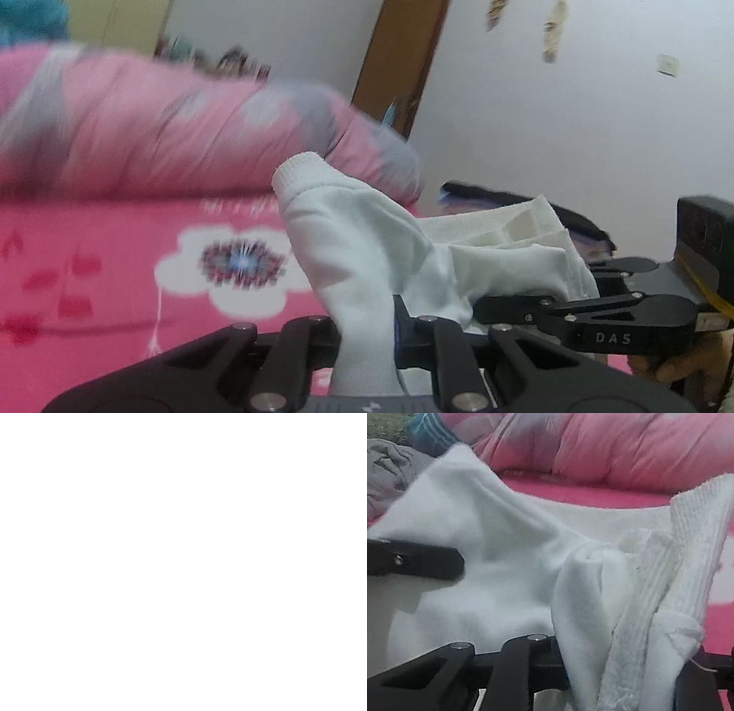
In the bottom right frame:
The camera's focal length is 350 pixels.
Please determine whether the rolled pink quilt located at (688, 436) is closer to the camera than the surface at (513, 453).
=> yes
Which one is farther, camera-wise: the surface at (446, 429) or the surface at (662, 644)?
=> the surface at (446, 429)
For this image, determine the depth of the surface at (722, 563).
=> 46.3 centimeters
depth from camera for the surface at (490, 458)
=> 81.0 centimeters
